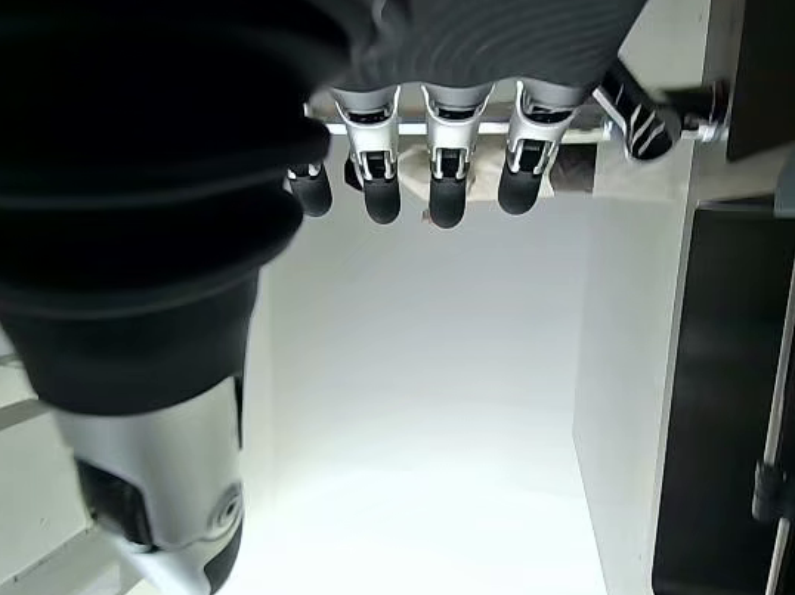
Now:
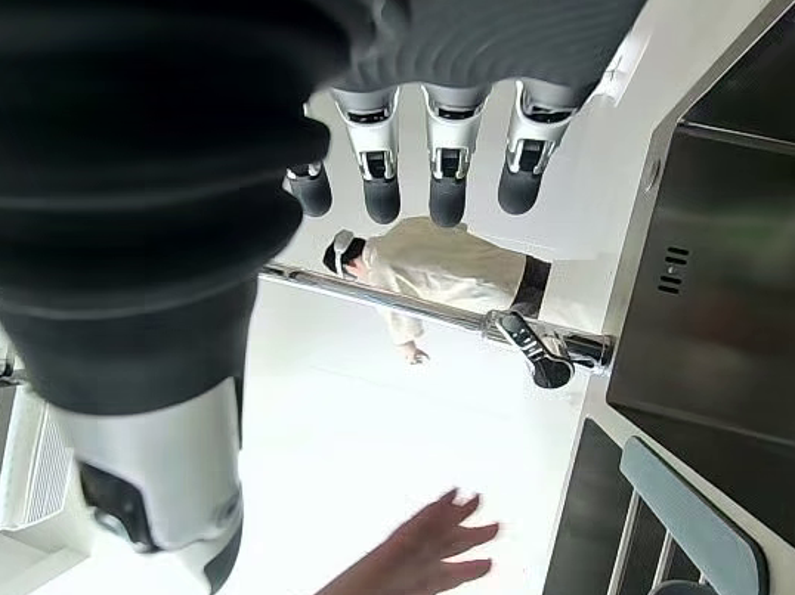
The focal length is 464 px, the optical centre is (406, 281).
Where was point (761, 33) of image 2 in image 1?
out of view
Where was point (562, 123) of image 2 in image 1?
on the gripper
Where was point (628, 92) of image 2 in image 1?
out of view
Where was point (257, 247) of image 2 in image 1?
on the gripper
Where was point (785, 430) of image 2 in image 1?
out of view
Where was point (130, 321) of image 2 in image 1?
on the gripper
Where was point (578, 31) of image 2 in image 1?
on the gripper
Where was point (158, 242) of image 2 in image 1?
on the gripper
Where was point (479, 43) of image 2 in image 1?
on the gripper
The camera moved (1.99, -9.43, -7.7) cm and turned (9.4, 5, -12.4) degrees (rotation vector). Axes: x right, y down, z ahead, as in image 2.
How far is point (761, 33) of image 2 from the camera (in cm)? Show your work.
Match in image 1: out of view, so can't triangulate
Depth ≈ 27.1 cm
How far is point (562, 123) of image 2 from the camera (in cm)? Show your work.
Match in image 1: it moves with the camera, so can't triangulate
Depth ≈ 13.5 cm
